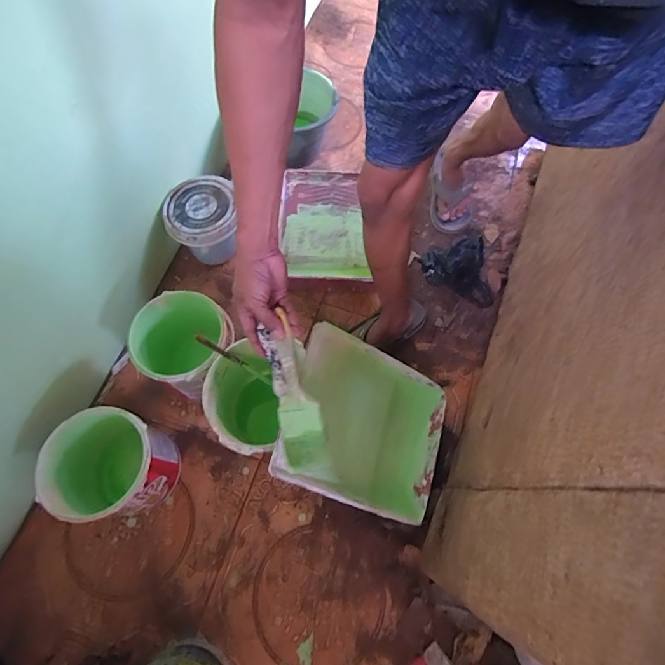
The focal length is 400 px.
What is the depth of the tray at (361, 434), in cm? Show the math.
Edges: (273, 449), (427, 502)
True size ~ 30.9 cm
Size in pixels = sqrt((427 - 273)**2 + (502 - 449)**2) = 163 px
Distance = focal length * true size / size in pixels = 400 * 30.9 / 163 = 75.8 cm
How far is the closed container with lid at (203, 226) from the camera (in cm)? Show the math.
Edges: (207, 175), (207, 265)
True size ~ 21.9 cm
Size in pixels = 265 - 175 = 90 px
Distance = focal length * true size / size in pixels = 400 * 21.9 / 90 = 97.3 cm
